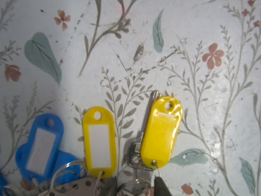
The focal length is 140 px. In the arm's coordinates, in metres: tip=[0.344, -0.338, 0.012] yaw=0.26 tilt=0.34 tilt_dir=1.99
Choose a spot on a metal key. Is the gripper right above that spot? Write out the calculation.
Metal key: at (148, 120)
Where the gripper would land: (134, 175)
Offset right in the image ≈ 0.010 m
Offset up in the image ≈ 0.040 m
Image right, in the arm's axes = (cos(yaw), sin(yaw)) = (cos(0.26), sin(0.26)) = (0.966, 0.257)
Image up, in the arm's axes = (-sin(yaw), cos(yaw)) = (-0.257, 0.966)
Move = offset right × image right + offset up × image up = 0.010 × (0.966, 0.257) + 0.040 × (-0.257, 0.966) = (-0.001, 0.041) m
New position = tip + move = (0.344, -0.338) + (-0.001, 0.041) = (0.343, -0.297) m
Distance to move = √((-0.001)² + 0.041²) = 0.041 m
Lined up (within 0.02 m)? 0.041 ≥ 0.02, so no
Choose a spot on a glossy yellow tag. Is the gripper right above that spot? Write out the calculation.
Glossy yellow tag: at (160, 133)
Where the gripper would land: (134, 175)
Offset right in the image ≈ 0.018 m
Offset up in the image ≈ 0.032 m
Image right, in the arm's axes = (cos(yaw), sin(yaw)) = (cos(0.26), sin(0.26)) = (0.966, 0.257)
Image up, in the arm's axes = (-sin(yaw), cos(yaw)) = (-0.257, 0.966)
Move = offset right × image right + offset up × image up = 0.018 × (0.966, 0.257) + 0.032 × (-0.257, 0.966) = (0.009, 0.036) m
New position = tip + move = (0.344, -0.338) + (0.009, 0.036) = (0.353, -0.302) m
Distance to move = √(0.009² + 0.036²) = 0.037 m
Lined up (within 0.02 m)? 0.037 ≥ 0.02, so no
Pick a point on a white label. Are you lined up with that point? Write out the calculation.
White label: at (99, 142)
Where the gripper would land: (134, 175)
Offset right in the image ≈ -0.026 m
Offset up in the image ≈ 0.024 m
Image right, in the arm's axes = (cos(yaw), sin(yaw)) = (cos(0.26), sin(0.26)) = (0.966, 0.257)
Image up, in the arm's axes = (-sin(yaw), cos(yaw)) = (-0.257, 0.966)
Move = offset right × image right + offset up × image up = -0.026 × (0.966, 0.257) + 0.024 × (-0.257, 0.966) = (-0.031, 0.017) m
New position = tip + move = (0.344, -0.338) + (-0.031, 0.017) = (0.313, -0.321) m
Distance to move = √((-0.031)² + 0.017²) = 0.035 m
Lined up (within 0.02 m)? 0.035 ≥ 0.02, so no
